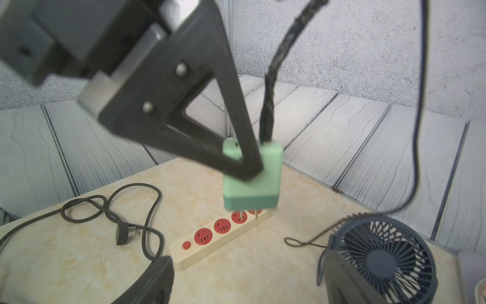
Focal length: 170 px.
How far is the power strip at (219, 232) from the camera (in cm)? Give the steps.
True size ≈ 5.2 cm
Edges: (213, 221), (226, 243)
Apparent size = √((226 - 213)² + (243 - 221)²) = 26 px
Depth = focal length × true size / apparent size = 170 × 5.2 / 26 = 34.0 cm
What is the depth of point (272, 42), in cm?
56.5
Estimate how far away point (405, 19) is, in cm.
35.4
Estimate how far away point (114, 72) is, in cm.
6.7
